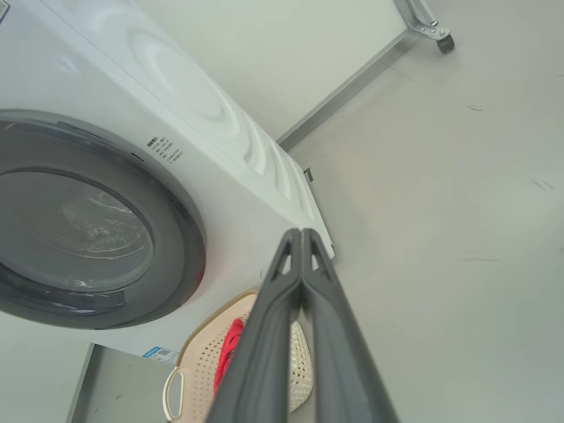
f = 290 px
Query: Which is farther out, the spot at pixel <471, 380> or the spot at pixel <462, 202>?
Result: The spot at pixel <462, 202>.
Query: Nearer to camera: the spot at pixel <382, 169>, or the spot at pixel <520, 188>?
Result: The spot at pixel <520, 188>.
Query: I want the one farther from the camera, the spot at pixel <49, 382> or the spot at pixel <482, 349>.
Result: The spot at pixel <49, 382>.
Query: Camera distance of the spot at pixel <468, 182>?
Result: Around 0.585 metres.
